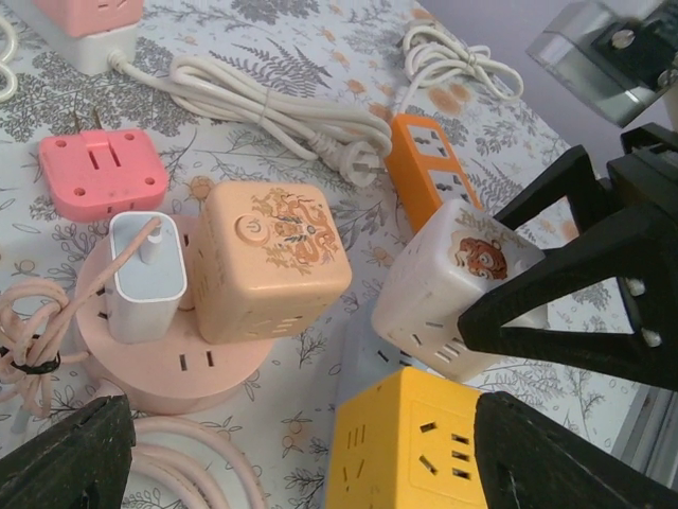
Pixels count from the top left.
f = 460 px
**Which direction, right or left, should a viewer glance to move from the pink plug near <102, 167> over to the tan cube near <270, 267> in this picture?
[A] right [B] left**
[A] right

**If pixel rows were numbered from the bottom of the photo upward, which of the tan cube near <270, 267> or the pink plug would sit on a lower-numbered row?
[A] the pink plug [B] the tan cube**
[B] the tan cube

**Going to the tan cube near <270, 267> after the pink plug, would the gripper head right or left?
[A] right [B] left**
[A] right

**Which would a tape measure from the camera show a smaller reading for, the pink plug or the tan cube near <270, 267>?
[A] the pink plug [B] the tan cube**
[B] the tan cube

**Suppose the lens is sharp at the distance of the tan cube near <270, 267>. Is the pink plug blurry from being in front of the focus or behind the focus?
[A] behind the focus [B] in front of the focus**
[A] behind the focus

